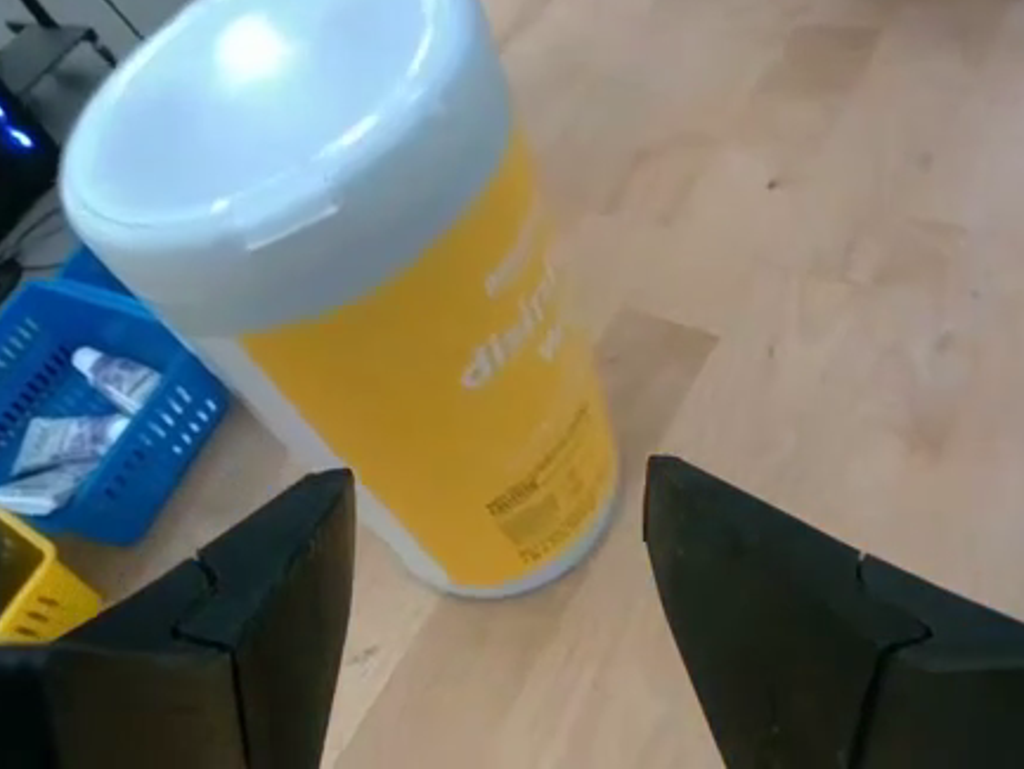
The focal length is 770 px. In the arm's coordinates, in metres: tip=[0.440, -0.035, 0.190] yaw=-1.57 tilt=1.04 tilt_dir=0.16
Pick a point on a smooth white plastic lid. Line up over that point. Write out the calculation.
Smooth white plastic lid: pixel (282, 119)
Where the gripper would land: (615, 751)
Offset right in the picture ≈ -0.034 m
Offset up in the picture ≈ 0.076 m
Picture right, in the arm's axes = (cos(yaw), sin(yaw)) = (cos(-1.57), sin(-1.57)) = (0.001, -1.000)
Picture up, in the arm's axes = (-sin(yaw), cos(yaw)) = (1.000, 0.001)
Move = offset right × picture right + offset up × picture up = -0.034 × (0.001, -1.000) + 0.076 × (1.000, 0.001) = (0.076, 0.034) m
New position = tip + move = (0.440, -0.035) + (0.076, 0.034) = (0.516, -0.001) m
Distance to move = √(0.076² + 0.034²) = 0.083 m
Lined up to begin with (within 0.02 m)? 0.083 ≥ 0.02, so no
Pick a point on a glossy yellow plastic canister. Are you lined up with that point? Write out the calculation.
Glossy yellow plastic canister: pixel (419, 367)
Where the gripper would land: (615, 751)
Offset right in the picture ≈ -0.024 m
Offset up in the picture ≈ 0.058 m
Picture right, in the arm's axes = (cos(yaw), sin(yaw)) = (cos(-1.57), sin(-1.57)) = (0.001, -1.000)
Picture up, in the arm's axes = (-sin(yaw), cos(yaw)) = (1.000, 0.001)
Move = offset right × picture right + offset up × picture up = -0.024 × (0.001, -1.000) + 0.058 × (1.000, 0.001) = (0.058, 0.024) m
New position = tip + move = (0.440, -0.035) + (0.058, 0.024) = (0.498, -0.011) m
Distance to move = √(0.058² + 0.024²) = 0.063 m
Lined up (within 0.02 m)? 0.063 ≥ 0.02, so no
